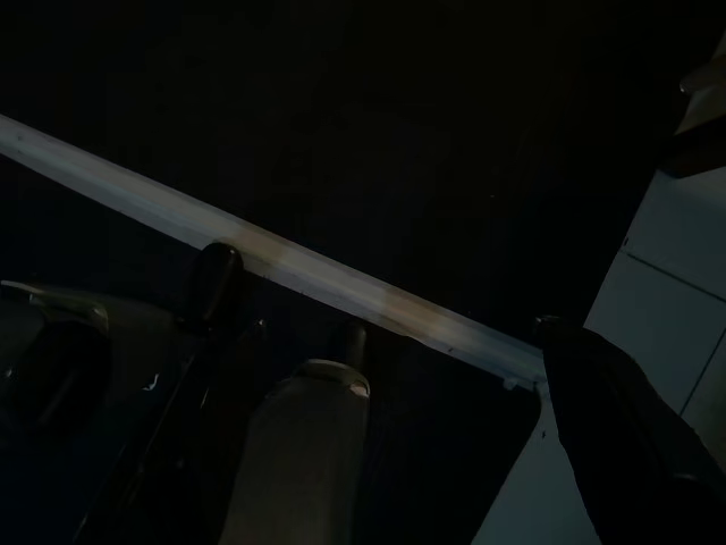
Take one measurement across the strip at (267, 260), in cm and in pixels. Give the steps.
Physical size ≈ 6.1 cm
Edge pixels: (261, 275), (277, 236)
Size in the image = √((277 - 261)² + (275 - 236)²) = 42 px
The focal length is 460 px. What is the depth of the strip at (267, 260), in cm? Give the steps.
Distance = focal length · physical size / size in the image = 460 · 6.1 / 42 = 66.8 cm
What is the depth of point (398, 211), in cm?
66.4
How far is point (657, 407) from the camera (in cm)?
7.0
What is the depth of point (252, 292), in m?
0.66
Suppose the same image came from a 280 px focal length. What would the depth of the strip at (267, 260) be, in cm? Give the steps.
Distance = focal length · physical size / size in the image = 280 · 6.1 / 42 = 40.7 cm
